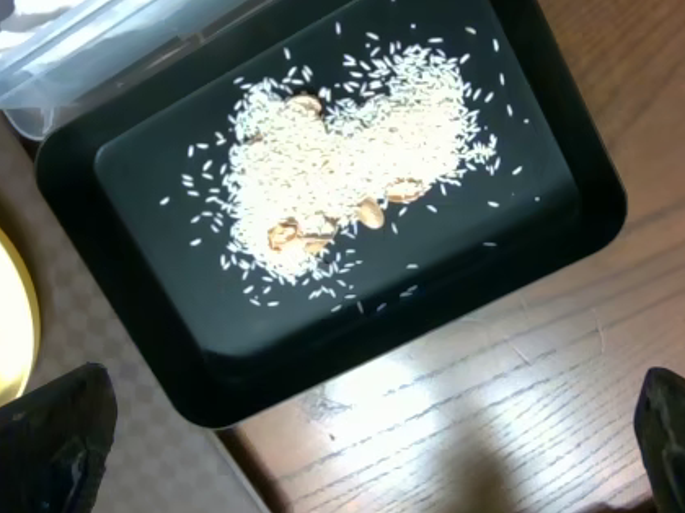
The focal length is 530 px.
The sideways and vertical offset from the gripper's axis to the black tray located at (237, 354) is 3.3 in left and 5.7 in down.
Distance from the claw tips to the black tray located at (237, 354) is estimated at 10.1 in.
